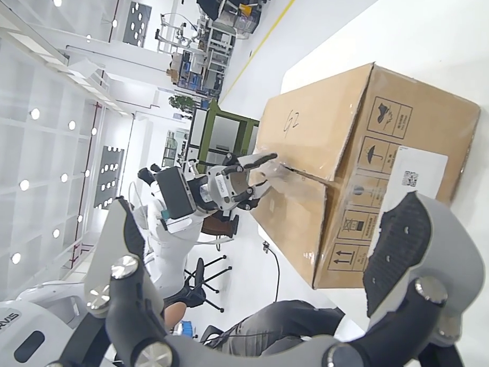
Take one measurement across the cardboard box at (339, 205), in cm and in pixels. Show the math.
Physical size ≈ 23.7 cm
Opposite edges: (310, 284), (389, 70)
Size in pixels = √((389 − 310)² + (284 − 70)²) = 228 px
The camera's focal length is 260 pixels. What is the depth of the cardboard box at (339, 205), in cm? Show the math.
Depth = focal length × physical size ÷ size in pixels = 260 × 23.7 ÷ 228 = 27.0 cm
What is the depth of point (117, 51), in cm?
533.8
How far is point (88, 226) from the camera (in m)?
6.243
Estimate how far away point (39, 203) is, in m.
4.980
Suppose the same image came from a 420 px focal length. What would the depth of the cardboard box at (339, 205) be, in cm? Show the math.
Depth = focal length × physical size ÷ size in pixels = 420 × 23.7 ÷ 228 = 43.7 cm
